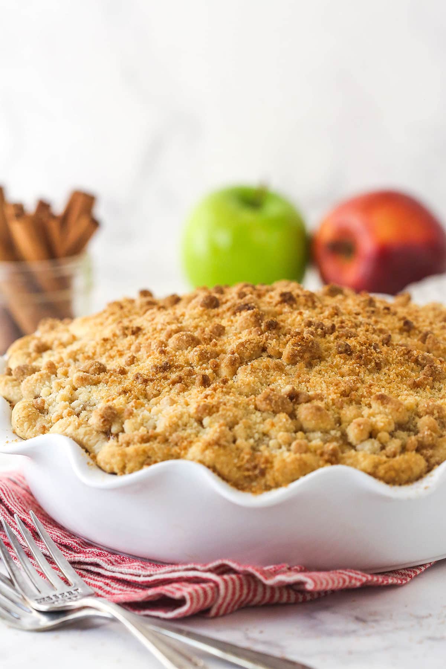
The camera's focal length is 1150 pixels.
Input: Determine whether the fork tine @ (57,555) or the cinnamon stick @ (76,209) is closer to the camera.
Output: The fork tine.
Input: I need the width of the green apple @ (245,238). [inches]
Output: 3.3 inches.
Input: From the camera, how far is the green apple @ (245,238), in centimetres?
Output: 76.6 centimetres.
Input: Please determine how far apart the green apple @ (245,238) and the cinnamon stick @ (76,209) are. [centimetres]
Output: 12.3 centimetres.
